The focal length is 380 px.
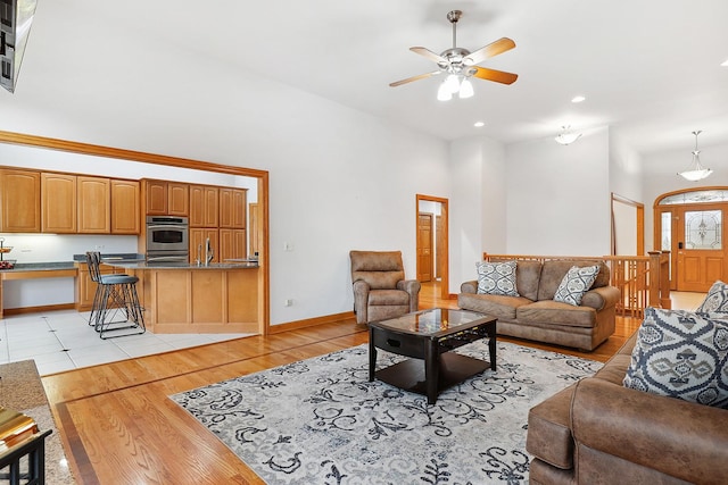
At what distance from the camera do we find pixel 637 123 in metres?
6.50

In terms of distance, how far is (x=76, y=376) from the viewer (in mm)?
3312

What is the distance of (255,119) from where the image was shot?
15.4 ft

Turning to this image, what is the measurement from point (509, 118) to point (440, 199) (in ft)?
6.32

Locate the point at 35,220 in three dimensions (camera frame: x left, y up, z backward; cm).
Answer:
(519, 34, -596)

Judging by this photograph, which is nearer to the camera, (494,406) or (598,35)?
(494,406)

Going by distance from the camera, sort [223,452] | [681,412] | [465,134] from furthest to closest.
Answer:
[465,134], [223,452], [681,412]

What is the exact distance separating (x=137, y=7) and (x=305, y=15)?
146 centimetres

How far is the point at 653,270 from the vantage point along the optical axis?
5.41 meters

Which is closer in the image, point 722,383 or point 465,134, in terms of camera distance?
point 722,383

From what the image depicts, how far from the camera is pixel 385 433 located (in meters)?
2.34

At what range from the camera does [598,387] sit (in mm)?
1468

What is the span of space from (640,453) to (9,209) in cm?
783

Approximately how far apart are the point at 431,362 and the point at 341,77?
11.9ft

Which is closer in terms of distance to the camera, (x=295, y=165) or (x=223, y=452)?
(x=223, y=452)

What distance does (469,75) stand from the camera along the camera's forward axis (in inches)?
139

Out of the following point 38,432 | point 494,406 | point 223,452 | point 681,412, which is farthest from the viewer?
point 494,406

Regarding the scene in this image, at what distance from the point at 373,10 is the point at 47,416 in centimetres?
354

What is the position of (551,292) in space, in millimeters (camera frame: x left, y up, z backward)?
(-2334, -624, -4699)

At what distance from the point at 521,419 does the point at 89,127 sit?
4394mm

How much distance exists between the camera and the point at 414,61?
4242 millimetres

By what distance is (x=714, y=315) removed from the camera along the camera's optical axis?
1.51m

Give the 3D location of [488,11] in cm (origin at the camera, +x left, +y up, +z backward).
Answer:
(-110, 204, -333)
